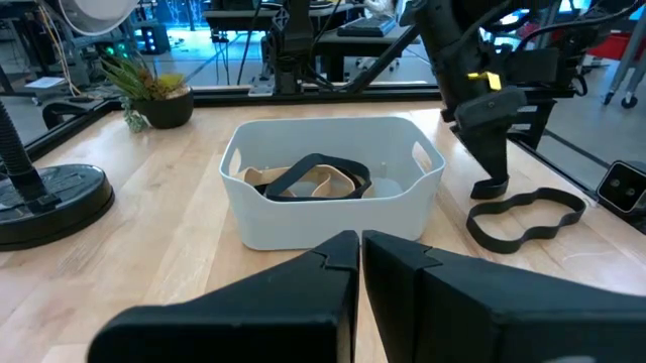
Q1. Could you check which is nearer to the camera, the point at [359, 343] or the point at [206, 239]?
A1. The point at [359, 343] sits closer.

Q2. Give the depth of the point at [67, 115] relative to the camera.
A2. Looks like 59.2 cm.

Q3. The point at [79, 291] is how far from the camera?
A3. Roughly 26.5 cm from the viewpoint.

